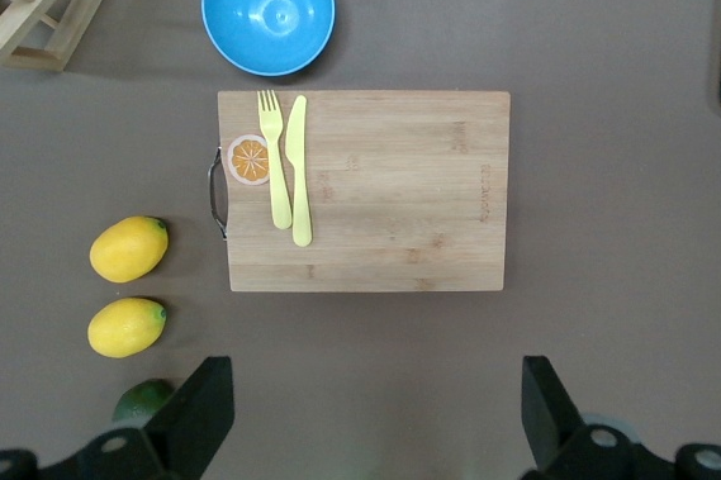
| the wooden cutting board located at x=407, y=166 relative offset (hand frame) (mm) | 7 right, then 44 up, then 403 forward |
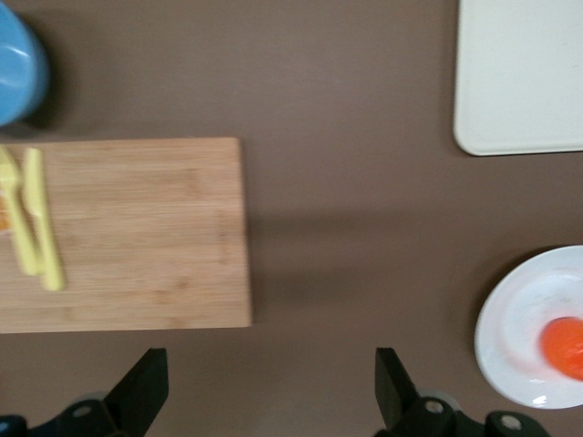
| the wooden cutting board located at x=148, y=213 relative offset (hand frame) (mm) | 162 left, then 50 up, then 257 forward |
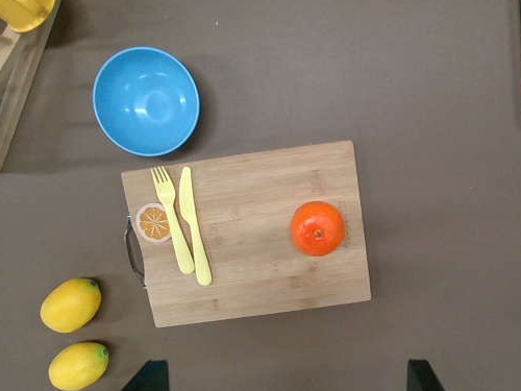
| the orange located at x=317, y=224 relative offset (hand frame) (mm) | 13 right, then 20 up, then 360 forward |
